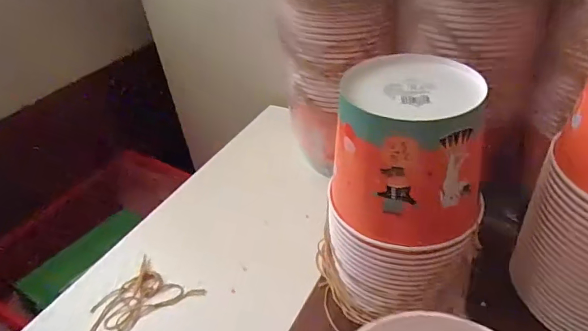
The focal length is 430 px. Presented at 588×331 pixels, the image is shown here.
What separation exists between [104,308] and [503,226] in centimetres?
49.8

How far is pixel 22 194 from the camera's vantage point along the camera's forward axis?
87.8 cm

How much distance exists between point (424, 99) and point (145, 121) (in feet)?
3.207

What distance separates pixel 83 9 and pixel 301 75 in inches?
27.06

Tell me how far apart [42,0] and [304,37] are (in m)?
0.673

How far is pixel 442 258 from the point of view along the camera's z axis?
0.411 meters

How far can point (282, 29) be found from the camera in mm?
578

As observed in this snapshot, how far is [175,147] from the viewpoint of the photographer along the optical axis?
1.292 meters

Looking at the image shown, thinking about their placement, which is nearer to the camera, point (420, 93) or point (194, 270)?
point (420, 93)

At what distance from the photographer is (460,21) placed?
0.457 metres

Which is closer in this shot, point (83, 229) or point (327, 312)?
point (327, 312)

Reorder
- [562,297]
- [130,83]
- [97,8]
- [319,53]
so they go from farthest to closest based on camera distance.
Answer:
1. [130,83]
2. [97,8]
3. [319,53]
4. [562,297]

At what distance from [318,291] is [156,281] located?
20.1 centimetres

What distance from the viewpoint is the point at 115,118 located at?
111.1cm

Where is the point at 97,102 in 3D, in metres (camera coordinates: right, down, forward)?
(-0.476, -0.154, 1.054)

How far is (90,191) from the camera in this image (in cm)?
106.2

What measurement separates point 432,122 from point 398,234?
0.118 meters

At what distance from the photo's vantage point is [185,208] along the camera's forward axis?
2.055 ft

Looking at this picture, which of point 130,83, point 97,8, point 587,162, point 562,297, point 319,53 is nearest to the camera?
point 587,162

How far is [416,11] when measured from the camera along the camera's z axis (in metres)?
0.475

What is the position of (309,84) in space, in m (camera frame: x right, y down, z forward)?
(0.021, -0.111, 0.583)

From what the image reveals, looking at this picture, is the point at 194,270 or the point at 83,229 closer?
the point at 194,270

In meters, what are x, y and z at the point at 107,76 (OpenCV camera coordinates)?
(-0.461, -0.222, 1.075)
